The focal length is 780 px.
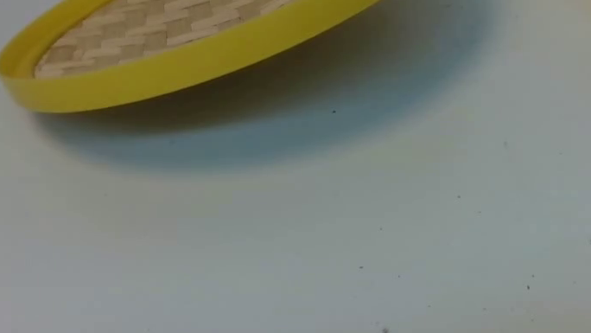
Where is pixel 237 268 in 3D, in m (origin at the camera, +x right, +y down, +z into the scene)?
(-0.023, 0.041, 0.315)

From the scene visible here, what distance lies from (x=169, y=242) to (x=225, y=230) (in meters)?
0.024

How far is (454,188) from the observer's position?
334mm

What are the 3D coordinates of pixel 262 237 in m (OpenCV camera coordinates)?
(-0.014, 0.030, 0.327)

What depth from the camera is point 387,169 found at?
350mm

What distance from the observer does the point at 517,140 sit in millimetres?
353

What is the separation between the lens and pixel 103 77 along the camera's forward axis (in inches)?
13.23

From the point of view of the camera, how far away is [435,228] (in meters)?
0.317

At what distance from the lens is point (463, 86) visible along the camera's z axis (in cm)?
39.2

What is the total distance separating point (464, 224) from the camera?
316mm

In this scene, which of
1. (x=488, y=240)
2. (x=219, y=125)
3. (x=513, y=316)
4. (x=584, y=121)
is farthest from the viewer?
(x=219, y=125)

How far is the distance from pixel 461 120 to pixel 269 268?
12.4cm

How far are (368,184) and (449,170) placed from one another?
37 millimetres

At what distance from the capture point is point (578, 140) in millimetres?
347

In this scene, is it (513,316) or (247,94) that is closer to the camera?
(513,316)

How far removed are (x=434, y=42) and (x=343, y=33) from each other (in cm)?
5.3

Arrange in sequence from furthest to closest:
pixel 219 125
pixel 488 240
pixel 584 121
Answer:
pixel 219 125 → pixel 584 121 → pixel 488 240

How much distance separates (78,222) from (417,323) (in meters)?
0.161

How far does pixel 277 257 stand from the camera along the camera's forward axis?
31.7cm

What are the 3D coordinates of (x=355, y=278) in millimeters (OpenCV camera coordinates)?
(23, 44, 301)

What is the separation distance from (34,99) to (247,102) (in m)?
0.102

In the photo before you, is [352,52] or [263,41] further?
[352,52]

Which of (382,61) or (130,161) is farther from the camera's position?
(382,61)
